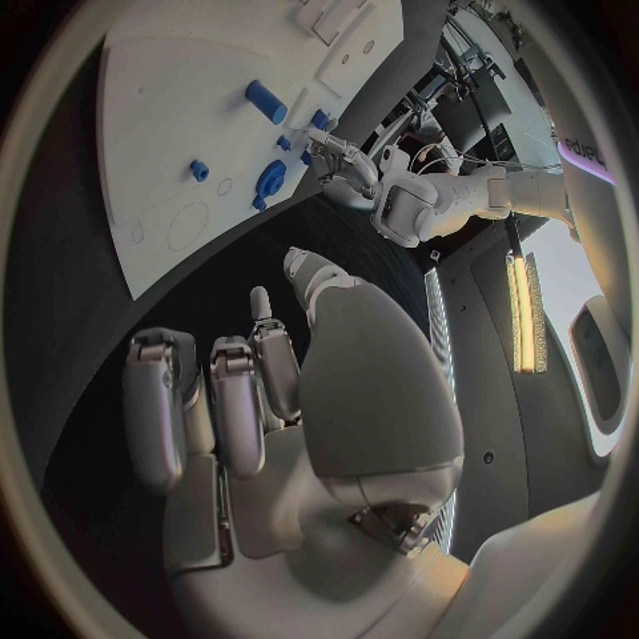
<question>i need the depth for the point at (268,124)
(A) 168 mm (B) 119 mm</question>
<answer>A</answer>
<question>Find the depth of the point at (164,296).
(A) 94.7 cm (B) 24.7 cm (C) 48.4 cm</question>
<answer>B</answer>
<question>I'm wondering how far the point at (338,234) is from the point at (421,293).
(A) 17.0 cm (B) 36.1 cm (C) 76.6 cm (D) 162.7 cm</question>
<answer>D</answer>
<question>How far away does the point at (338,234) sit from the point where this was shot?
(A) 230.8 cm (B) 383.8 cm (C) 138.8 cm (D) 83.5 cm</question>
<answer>C</answer>
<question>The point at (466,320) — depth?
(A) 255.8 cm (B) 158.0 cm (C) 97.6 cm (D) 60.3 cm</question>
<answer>B</answer>
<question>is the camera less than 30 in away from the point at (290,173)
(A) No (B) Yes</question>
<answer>B</answer>
